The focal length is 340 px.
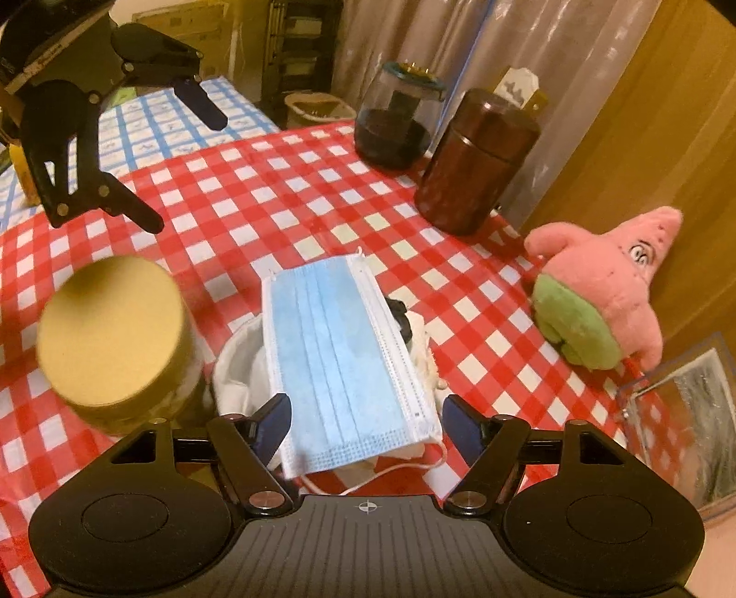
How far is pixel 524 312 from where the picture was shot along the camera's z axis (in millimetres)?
403

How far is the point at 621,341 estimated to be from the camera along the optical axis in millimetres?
314

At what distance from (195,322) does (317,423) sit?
16.3cm

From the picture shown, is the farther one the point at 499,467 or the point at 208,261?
the point at 208,261

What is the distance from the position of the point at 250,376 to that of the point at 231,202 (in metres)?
0.25

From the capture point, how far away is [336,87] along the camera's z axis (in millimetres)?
1780

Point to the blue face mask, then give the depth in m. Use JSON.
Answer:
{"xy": [343, 359], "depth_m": 0.201}

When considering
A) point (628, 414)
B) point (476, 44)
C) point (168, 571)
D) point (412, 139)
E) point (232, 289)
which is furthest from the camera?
point (476, 44)

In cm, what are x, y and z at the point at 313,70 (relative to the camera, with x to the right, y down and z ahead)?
(-35.4, -159.8, 177.4)

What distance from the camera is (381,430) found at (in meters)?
0.17

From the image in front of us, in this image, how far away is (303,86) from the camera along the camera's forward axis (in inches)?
71.37

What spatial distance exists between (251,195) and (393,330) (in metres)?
0.28

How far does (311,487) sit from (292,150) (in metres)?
0.44

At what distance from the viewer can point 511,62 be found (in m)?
1.01

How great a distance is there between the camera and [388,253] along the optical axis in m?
0.39

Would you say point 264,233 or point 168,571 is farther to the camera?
point 264,233

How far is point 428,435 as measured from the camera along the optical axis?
0.569 ft

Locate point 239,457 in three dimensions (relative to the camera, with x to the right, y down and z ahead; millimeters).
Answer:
(-29, 31, 69)

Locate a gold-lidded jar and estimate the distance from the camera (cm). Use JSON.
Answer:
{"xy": [111, 331], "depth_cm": 11.8}
